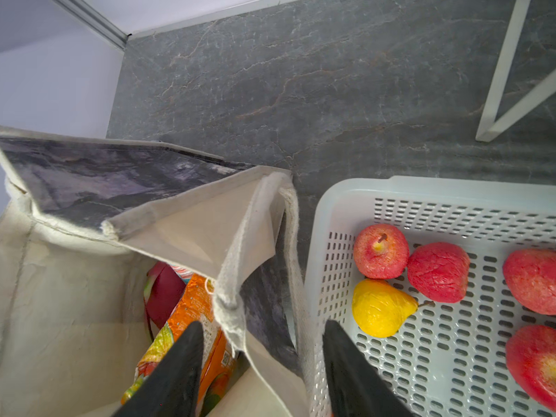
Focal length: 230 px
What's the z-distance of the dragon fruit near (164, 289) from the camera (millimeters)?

295 millimeters

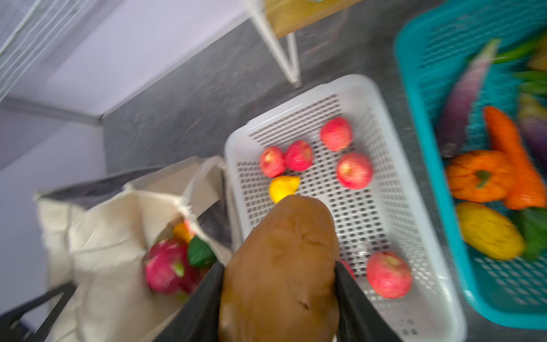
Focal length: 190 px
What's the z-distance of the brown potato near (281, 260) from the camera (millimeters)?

78 millimeters

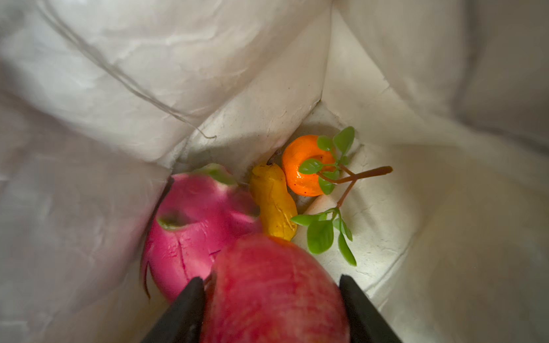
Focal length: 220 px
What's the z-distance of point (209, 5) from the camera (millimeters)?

72 millimeters

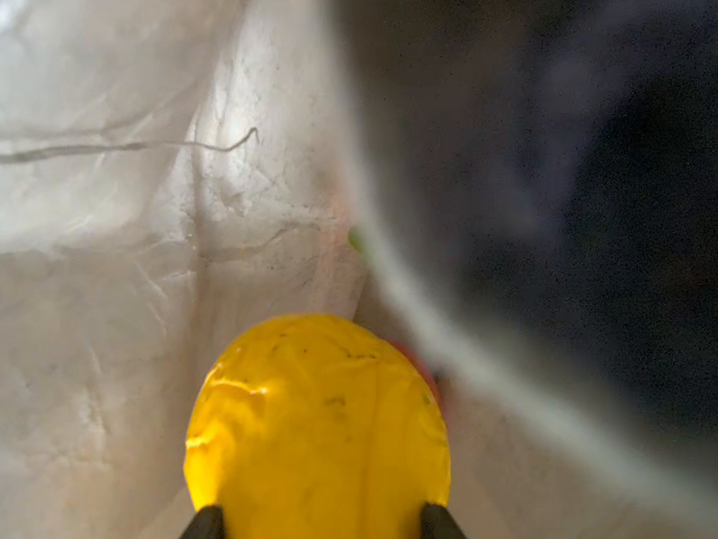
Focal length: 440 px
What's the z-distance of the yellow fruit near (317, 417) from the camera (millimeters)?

93 millimeters

